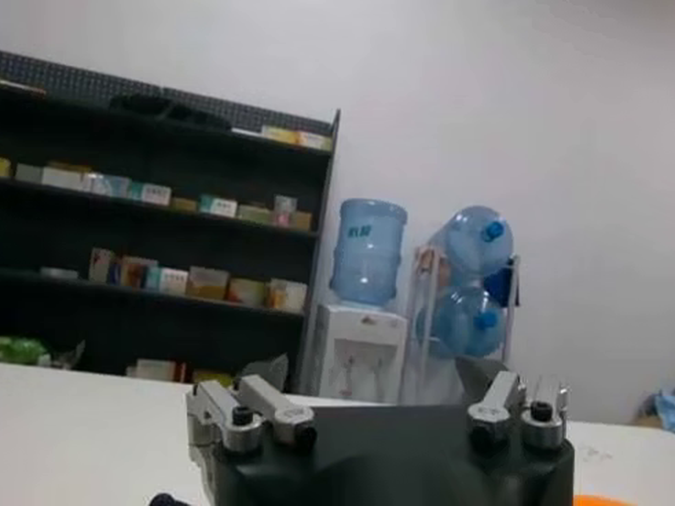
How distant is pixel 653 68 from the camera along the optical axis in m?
2.257

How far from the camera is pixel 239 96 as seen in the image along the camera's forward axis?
6.390 feet

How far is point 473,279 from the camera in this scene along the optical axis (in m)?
1.796

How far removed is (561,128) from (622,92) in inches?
15.77

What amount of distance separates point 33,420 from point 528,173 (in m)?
2.143

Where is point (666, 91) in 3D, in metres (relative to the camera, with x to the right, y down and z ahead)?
(1.710, -0.840, 2.265)

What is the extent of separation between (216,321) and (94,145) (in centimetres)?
85.1

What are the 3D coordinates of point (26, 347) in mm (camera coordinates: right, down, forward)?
(-1049, 318, 1554)

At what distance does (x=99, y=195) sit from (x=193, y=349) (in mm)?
684

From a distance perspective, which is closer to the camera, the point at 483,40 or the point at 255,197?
the point at 255,197

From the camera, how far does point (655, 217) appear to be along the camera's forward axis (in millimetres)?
2243

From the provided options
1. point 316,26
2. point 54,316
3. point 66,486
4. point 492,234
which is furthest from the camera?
point 316,26

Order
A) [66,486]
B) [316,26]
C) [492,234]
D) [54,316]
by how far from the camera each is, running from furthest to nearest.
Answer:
[316,26] → [54,316] → [492,234] → [66,486]

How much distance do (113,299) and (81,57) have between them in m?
0.983

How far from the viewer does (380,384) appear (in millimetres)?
1639

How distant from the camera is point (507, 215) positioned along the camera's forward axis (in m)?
2.123

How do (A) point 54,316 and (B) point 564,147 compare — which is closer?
(A) point 54,316

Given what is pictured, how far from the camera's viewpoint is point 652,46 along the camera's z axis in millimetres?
2257

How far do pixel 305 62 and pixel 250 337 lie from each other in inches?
47.60

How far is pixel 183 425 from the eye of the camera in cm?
53.6

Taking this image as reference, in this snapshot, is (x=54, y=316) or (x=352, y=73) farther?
(x=352, y=73)

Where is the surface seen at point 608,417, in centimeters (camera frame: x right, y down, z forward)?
(135.4, 82.1, 217.7)

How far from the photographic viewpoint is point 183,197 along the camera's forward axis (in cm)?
188.6
